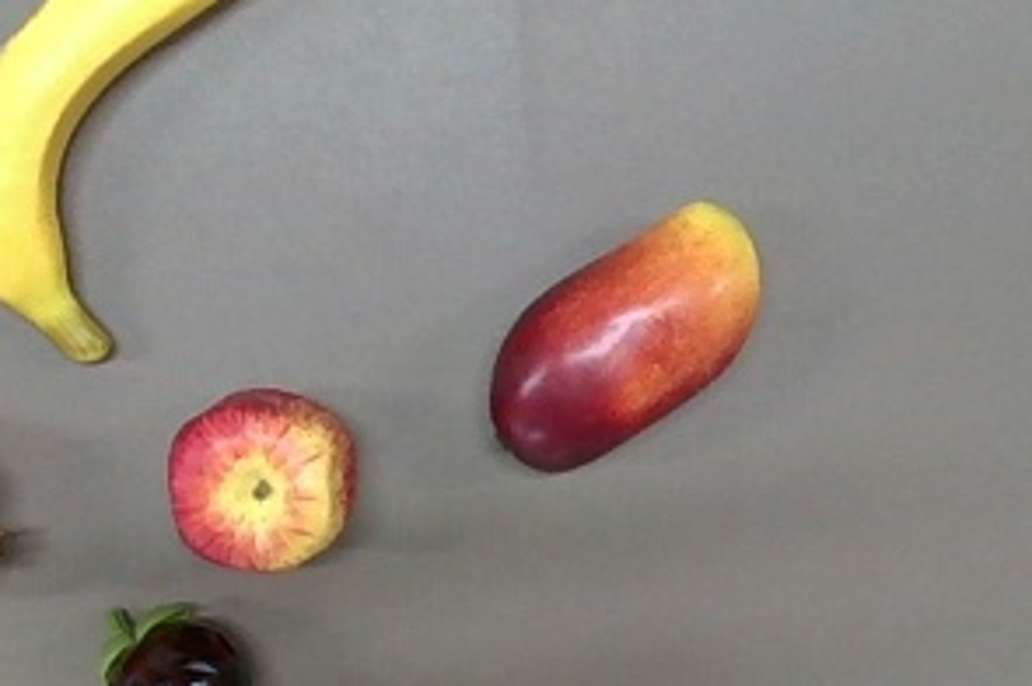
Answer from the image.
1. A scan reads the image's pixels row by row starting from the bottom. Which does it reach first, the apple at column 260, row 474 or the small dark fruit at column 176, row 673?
The small dark fruit.
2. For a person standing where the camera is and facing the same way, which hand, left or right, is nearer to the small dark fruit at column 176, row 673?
Left.
